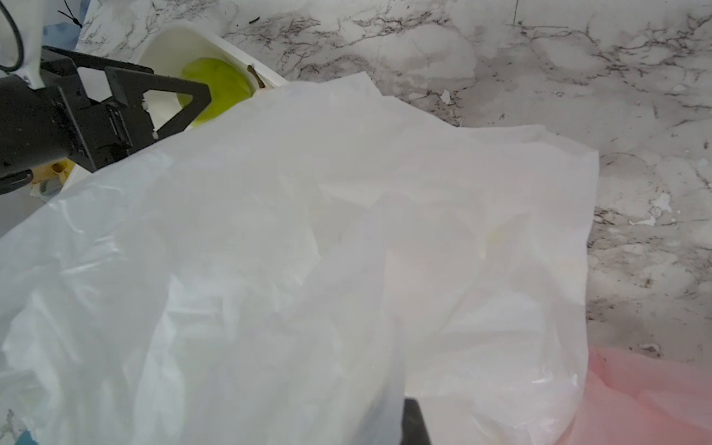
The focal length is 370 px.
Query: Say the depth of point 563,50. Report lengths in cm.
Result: The camera is 28.3 cm from point 563,50.
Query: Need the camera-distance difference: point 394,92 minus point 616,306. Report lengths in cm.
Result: About 10.0 cm.
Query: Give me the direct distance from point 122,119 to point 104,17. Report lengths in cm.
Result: Estimated: 43.8 cm.
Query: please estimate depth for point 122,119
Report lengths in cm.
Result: Looks like 25.7 cm.
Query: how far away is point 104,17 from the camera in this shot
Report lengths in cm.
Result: Estimated at 56.9 cm.
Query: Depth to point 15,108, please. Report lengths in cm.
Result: Approximately 23.5 cm.
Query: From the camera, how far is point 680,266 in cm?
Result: Roughly 22.9 cm from the viewpoint.
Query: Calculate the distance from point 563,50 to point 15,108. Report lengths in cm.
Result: 38.0 cm
